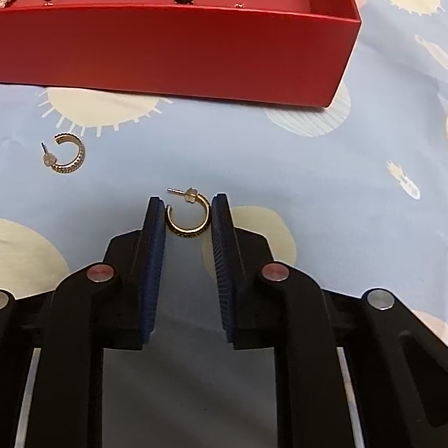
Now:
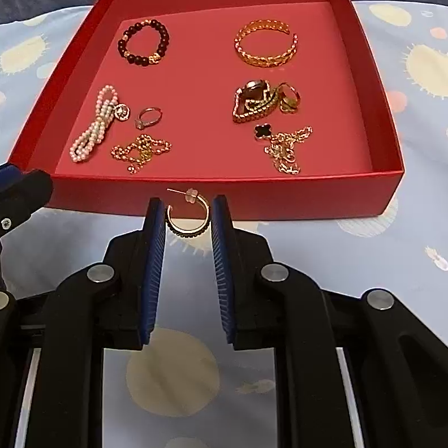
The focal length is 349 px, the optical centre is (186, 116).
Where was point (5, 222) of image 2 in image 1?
moved
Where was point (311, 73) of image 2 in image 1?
out of view
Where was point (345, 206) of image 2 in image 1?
[277, 79]
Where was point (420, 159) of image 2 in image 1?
[382, 60]
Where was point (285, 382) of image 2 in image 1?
on the gripper
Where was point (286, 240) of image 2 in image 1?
[193, 123]
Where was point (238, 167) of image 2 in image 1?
hidden
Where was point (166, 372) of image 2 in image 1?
[7, 288]
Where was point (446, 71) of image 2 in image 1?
out of view
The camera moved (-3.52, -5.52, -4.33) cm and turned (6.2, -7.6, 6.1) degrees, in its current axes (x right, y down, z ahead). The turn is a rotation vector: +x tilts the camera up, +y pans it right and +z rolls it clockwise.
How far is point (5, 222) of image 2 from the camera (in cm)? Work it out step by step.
Match in image 1: it moved, so can't triangulate
Depth by eye ~ 12.7 cm
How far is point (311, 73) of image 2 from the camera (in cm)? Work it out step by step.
Match in image 1: out of view, so can't triangulate
Depth by eye ~ 27.1 cm
